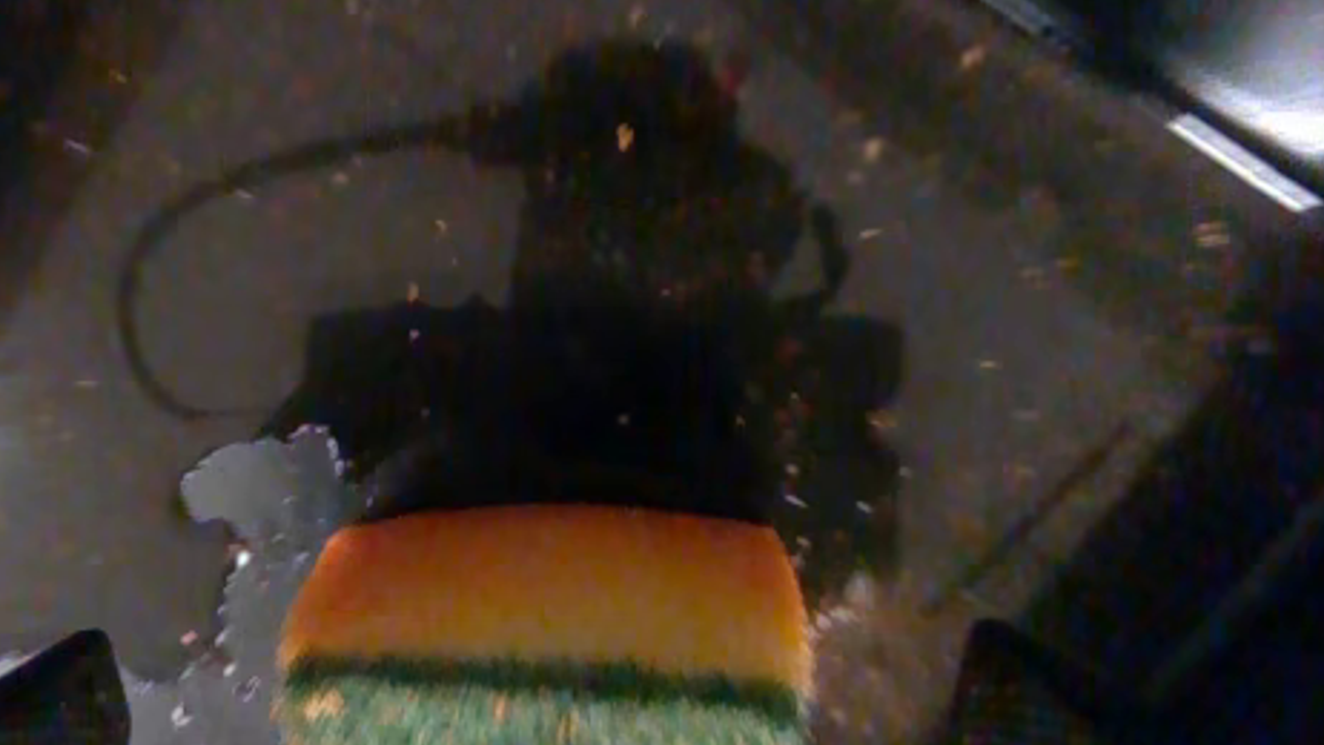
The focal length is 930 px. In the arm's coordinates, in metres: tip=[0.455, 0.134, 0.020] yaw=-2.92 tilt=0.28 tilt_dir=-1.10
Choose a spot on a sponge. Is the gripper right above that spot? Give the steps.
Sponge: at (548, 657)
Where the gripper would land: (537, 676)
Error right in the picture ≈ 0.001 m
Error up in the picture ≈ 0.002 m
Picture right, in the arm's axes = (cos(yaw), sin(yaw)) = (cos(-2.92), sin(-2.92)) = (-0.976, -0.220)
Picture up, in the arm's axes = (-sin(yaw), cos(yaw)) = (0.220, -0.976)
Move = error right × picture right + error up × picture up = 0.001 × (-0.976, -0.220) + 0.002 × (0.220, -0.976) = (-0.001, -0.002) m
New position = tip + move = (0.455, 0.134) + (-0.001, -0.002) = (0.454, 0.132) m
Length of the move = √((-0.001)² + (-0.002)²) = 0.002 m
Lined up (within 0.02 m)? 0.002 < 0.02, so yes
